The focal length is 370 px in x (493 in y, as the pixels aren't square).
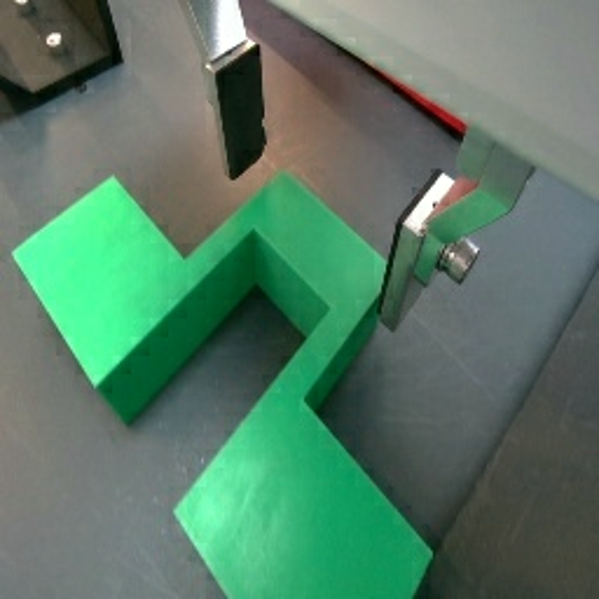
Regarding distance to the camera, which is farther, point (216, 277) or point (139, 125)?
point (139, 125)

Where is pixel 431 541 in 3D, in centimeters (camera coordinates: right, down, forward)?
(5.0, 6.5, 13.0)

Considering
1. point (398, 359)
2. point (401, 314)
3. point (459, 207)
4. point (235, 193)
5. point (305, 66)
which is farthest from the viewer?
point (305, 66)

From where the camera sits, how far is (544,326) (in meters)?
0.170

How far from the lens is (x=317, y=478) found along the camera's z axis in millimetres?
109

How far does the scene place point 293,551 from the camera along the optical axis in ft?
0.330

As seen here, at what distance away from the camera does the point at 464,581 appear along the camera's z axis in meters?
0.110

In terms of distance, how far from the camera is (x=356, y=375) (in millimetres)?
155

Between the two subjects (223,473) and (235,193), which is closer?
(223,473)

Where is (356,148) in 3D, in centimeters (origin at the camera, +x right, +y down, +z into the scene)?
(3.8, -6.7, 21.5)

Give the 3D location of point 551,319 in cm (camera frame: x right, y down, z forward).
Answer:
(12.3, 0.7, 17.2)

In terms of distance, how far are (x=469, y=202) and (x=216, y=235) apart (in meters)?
0.091

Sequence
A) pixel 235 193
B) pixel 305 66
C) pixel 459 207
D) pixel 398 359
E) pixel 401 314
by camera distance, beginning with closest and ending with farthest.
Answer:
pixel 459 207
pixel 401 314
pixel 398 359
pixel 235 193
pixel 305 66

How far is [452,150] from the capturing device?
218 mm

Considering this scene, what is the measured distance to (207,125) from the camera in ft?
0.719

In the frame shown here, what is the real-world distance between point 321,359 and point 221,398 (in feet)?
0.157

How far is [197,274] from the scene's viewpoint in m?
0.137

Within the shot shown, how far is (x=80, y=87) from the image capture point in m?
0.228

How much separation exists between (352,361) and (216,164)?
11.3 centimetres

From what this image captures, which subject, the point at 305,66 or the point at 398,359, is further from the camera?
the point at 305,66

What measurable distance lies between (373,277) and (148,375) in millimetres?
90

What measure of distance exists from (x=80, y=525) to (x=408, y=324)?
0.143 m

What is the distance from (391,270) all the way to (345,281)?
19 mm
